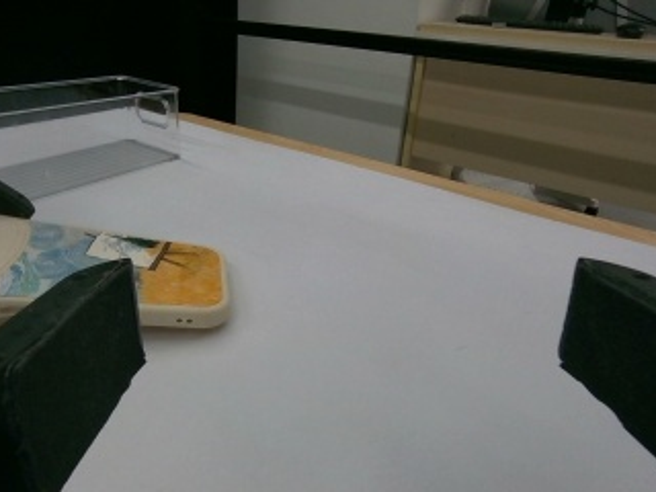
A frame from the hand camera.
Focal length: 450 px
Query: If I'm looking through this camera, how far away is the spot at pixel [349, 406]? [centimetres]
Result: 20.0 cm
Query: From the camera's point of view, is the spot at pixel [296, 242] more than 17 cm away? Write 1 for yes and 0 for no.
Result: 1
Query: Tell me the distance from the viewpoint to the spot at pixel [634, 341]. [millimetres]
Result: 77 mm
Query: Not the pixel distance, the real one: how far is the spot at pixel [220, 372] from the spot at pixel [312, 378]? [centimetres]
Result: 4.4 cm
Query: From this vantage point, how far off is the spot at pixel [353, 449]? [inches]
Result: 7.1 in
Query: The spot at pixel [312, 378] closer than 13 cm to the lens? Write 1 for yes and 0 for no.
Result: 0
